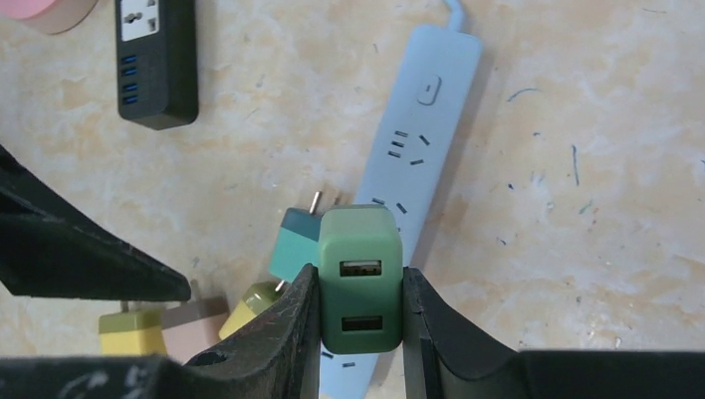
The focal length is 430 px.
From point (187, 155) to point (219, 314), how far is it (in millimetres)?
127

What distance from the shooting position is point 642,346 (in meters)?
0.223

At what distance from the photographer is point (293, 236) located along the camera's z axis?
277mm

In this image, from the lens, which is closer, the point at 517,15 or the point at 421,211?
the point at 421,211

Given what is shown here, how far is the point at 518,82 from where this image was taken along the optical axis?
264 mm

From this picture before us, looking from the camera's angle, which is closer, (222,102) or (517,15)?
(517,15)

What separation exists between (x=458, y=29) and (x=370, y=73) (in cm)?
6.7

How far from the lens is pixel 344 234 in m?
0.129

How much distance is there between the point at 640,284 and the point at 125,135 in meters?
0.390

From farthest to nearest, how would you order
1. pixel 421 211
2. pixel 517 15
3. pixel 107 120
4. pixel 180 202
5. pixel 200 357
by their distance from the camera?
pixel 107 120 > pixel 180 202 > pixel 517 15 > pixel 421 211 > pixel 200 357

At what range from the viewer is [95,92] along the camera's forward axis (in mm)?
389

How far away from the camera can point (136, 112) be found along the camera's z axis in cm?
32.8

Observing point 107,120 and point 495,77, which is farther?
point 107,120

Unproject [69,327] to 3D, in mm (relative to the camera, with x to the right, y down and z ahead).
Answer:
(-236, 108, 369)

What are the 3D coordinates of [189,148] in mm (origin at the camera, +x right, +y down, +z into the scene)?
(-126, -39, 346)

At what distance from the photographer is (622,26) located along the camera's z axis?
24.6 cm

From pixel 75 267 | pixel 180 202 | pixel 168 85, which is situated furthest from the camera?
pixel 180 202

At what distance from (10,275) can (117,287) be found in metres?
0.041

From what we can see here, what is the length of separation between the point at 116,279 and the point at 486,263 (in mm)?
195

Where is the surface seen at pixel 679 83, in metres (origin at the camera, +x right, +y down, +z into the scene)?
(0.185, -0.066, 0.232)

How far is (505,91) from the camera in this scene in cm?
26.6

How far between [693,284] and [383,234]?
200mm

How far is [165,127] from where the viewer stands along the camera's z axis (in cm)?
35.4
